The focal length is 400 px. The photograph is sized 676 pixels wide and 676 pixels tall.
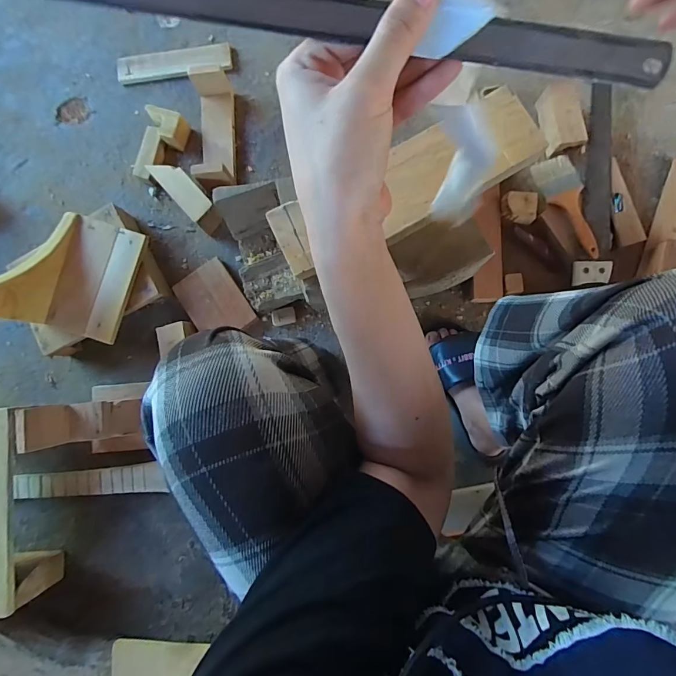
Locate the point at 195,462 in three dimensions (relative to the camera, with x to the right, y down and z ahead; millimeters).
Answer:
(-90, 79, 255)

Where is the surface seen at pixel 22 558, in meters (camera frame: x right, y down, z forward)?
(-0.534, 0.374, 0.685)

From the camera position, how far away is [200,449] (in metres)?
0.254

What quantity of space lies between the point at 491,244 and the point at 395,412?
0.564 metres

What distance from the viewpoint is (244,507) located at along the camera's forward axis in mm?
270

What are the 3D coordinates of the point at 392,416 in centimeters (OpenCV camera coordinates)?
(4.0, 5.8, 29.6)

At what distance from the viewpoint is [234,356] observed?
0.272 meters

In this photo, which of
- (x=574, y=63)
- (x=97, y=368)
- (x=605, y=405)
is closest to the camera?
(x=574, y=63)

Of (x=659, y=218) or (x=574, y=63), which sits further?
(x=659, y=218)

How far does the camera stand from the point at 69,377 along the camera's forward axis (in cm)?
79.6

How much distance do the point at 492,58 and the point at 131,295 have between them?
69.1 cm

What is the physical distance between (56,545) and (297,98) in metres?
0.923

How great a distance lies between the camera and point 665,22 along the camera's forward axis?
248mm

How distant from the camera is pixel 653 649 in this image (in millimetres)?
215

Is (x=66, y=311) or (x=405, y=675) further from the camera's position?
(x=66, y=311)

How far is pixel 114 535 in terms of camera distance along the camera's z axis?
0.764 metres

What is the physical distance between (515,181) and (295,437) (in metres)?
0.694

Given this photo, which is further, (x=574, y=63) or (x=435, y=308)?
(x=435, y=308)

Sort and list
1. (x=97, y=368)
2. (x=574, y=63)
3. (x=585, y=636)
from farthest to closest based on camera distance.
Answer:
(x=97, y=368)
(x=585, y=636)
(x=574, y=63)

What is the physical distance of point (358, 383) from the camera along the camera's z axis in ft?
0.948

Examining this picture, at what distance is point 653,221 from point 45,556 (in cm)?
125.2

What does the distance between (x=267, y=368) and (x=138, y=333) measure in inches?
24.46

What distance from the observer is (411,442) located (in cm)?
30.4
